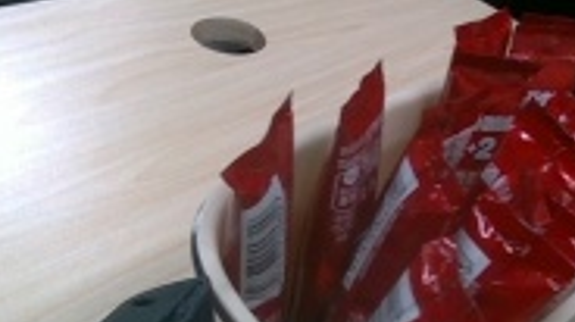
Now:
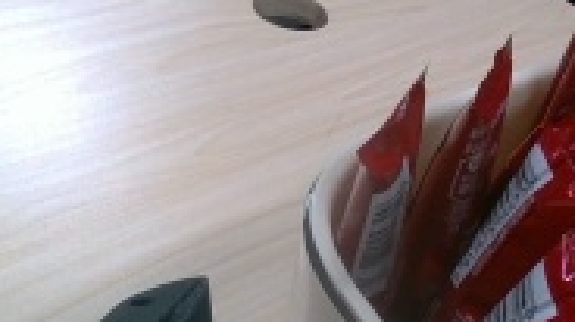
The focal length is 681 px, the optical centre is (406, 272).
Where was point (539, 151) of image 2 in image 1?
[407, 163]
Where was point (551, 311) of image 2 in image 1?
[414, 312]
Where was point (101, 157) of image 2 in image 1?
[41, 188]
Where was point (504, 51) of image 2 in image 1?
[373, 75]
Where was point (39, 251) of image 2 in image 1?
out of view
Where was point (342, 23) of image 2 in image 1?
[279, 45]
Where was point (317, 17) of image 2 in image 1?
[255, 40]
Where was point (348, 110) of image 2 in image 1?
hidden
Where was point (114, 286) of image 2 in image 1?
[55, 310]
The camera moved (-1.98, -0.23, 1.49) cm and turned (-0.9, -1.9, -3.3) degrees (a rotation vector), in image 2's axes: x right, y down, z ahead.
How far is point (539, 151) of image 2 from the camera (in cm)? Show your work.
Same point in image 1: (407, 163)
Lens distortion: small
With the camera's turn undone = (407, 163) rotated by (0.9, 1.9, 3.3) degrees = (436, 153)
Disparity in x = 436 - 539 = -103 px
Pixels from centre = 436 - 406 = 30 px
Depth = (focal length * move right - pixels from centre * move ahead) / disparity = (681 * (-1.98) - 30 * 1.49) / (-103) = (-1348.38 - 44.7) / (-103) = -1393.08 / (-103) = 13.5 cm
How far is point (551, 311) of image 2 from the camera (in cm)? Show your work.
Same point in image 1: (414, 312)
Lens distortion: small
With the camera's turn undone = (414, 312) rotated by (0.9, 1.9, 3.3) degrees = (435, 302)
Disparity in x = 435 - 551 = -116 px
Pixels from centre = 435 - 406 = 29 px
Depth = (focal length * move right - pixels from centre * move ahead) / disparity = (681 * (-1.98) - 29 * 1.49) / (-116) = (-1348.38 - 43.21) / (-116) = -1391.59 / (-116) = 12.0 cm
